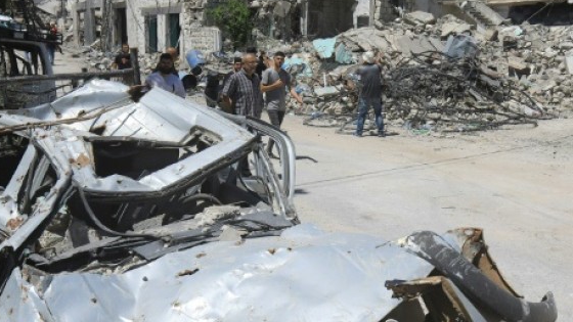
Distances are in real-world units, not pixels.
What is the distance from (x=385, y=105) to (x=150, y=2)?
21.1 m

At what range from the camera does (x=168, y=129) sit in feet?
15.6

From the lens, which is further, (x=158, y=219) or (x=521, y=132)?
(x=521, y=132)

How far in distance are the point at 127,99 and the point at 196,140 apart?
1107 millimetres

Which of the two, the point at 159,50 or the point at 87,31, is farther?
the point at 87,31

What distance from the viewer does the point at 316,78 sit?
2200 cm

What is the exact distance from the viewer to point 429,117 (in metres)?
16.2

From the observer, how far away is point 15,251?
325cm

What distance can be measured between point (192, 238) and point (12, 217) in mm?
1160

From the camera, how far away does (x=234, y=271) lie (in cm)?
288

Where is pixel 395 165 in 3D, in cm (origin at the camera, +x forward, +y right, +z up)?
(1132, 178, -7)

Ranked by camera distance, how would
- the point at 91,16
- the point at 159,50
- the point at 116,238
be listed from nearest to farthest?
the point at 116,238 < the point at 159,50 < the point at 91,16

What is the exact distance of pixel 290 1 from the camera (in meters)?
33.4

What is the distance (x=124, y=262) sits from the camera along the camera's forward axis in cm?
326

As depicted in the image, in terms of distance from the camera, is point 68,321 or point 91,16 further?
point 91,16

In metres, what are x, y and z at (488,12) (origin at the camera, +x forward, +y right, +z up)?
(34.34, 9.96, 7.30)

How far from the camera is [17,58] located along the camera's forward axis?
397 inches

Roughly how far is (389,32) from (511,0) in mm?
10389

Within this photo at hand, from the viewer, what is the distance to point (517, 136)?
14866 mm

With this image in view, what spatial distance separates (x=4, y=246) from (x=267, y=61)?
980 cm

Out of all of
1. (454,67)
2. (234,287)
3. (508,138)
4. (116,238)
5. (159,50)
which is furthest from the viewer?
(159,50)

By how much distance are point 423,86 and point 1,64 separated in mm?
10373

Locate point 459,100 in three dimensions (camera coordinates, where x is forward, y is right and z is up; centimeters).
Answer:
(1717, 429, 149)
